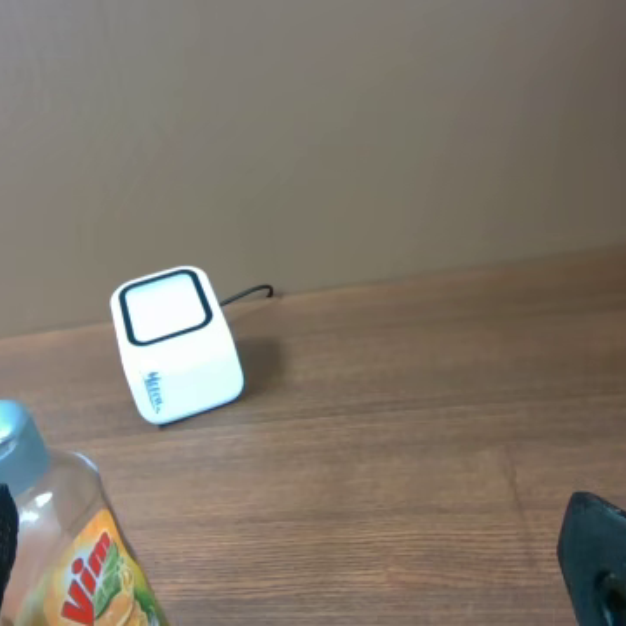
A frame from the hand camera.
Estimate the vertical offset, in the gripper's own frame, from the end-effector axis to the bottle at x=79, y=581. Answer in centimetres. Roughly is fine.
11 cm down
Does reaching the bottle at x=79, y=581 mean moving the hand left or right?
Left
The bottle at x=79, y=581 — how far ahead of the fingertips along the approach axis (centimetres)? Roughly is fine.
7 cm
